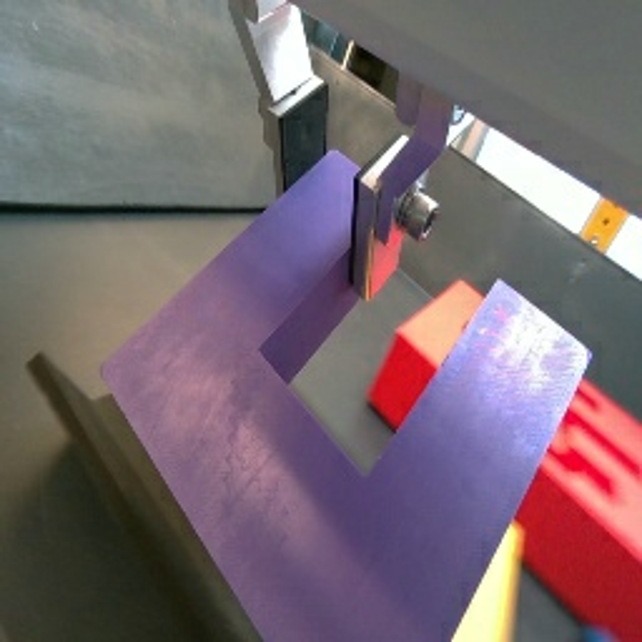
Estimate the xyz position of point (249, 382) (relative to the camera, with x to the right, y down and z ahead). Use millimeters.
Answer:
(-17, 12, 103)

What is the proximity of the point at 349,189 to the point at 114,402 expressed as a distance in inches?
5.52

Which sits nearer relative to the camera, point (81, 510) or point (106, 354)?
point (81, 510)

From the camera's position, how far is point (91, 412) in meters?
0.170

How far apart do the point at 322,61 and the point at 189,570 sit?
0.619m

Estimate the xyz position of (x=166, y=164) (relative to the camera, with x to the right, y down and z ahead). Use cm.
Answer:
(-13.9, -11.1, 36.8)

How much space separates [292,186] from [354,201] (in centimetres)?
2.9

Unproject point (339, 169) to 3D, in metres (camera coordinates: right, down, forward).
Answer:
(0.009, -0.041, 0.140)

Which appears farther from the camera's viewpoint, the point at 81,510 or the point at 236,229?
the point at 236,229

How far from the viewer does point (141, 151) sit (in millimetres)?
348

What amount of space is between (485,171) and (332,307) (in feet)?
1.544

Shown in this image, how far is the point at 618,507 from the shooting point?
0.252 meters

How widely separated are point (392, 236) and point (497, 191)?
46.0cm

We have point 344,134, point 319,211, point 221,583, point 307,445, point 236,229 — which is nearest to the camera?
point 307,445

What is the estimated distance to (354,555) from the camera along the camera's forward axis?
83 millimetres

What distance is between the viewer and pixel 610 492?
280mm

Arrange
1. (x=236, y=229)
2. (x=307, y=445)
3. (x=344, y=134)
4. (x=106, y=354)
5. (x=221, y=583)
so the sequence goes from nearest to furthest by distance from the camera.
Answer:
(x=307, y=445)
(x=221, y=583)
(x=106, y=354)
(x=236, y=229)
(x=344, y=134)

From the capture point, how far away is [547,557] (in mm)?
254

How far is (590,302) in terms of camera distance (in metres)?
0.480

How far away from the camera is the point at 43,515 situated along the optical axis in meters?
0.152

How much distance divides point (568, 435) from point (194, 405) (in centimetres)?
31.9

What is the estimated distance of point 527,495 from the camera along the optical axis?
0.835 ft
